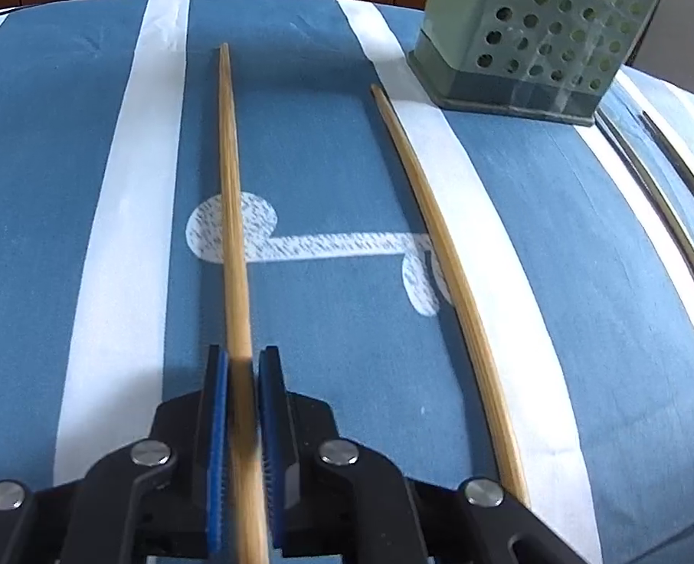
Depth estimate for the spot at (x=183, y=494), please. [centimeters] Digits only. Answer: 6.7
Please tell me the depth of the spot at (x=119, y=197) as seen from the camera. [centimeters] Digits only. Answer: 16.0
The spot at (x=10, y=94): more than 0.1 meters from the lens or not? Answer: Yes
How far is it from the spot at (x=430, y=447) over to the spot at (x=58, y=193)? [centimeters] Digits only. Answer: 16.1
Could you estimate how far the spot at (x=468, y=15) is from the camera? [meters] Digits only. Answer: 0.204
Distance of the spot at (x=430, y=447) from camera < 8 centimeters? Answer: No
